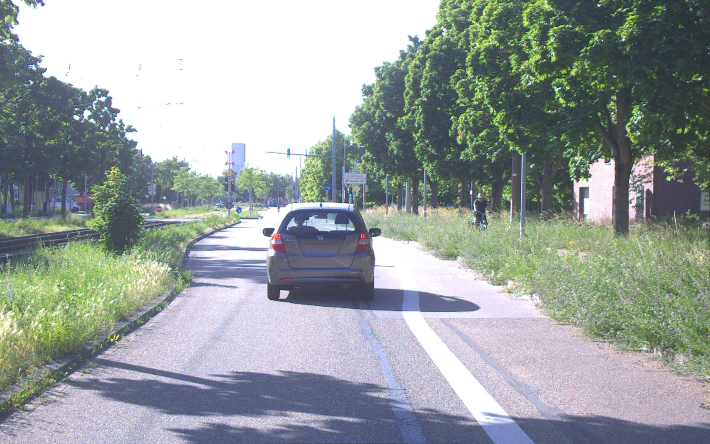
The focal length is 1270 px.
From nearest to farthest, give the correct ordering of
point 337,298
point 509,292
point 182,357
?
point 182,357
point 337,298
point 509,292

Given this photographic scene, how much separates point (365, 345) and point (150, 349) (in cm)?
222

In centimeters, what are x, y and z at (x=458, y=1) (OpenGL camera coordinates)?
(530, 1076, -6346)

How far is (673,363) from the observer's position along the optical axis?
1105cm

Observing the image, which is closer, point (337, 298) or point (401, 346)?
point (401, 346)

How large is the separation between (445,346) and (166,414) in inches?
194

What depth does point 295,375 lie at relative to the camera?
11.0 metres

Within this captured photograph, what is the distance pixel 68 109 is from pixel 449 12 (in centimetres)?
2020

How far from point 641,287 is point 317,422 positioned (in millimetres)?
5430

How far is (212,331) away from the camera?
14575 mm

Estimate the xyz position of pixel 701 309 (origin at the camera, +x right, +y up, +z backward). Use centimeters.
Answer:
(305, -80, -1107)

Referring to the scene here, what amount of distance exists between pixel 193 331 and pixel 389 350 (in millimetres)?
2614

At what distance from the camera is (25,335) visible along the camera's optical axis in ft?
33.9

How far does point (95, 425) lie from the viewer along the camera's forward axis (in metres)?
8.60

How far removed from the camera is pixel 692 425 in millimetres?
8667

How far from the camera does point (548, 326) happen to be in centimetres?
1555

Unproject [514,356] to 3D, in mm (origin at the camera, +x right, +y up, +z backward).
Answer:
(1588, -1357, -12450)

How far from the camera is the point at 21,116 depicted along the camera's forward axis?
213 feet

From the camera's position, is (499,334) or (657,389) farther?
(499,334)

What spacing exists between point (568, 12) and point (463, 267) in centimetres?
662

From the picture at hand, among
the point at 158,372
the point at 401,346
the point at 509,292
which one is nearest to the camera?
the point at 158,372

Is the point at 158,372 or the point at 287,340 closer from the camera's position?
the point at 158,372

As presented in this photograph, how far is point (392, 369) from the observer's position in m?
11.4
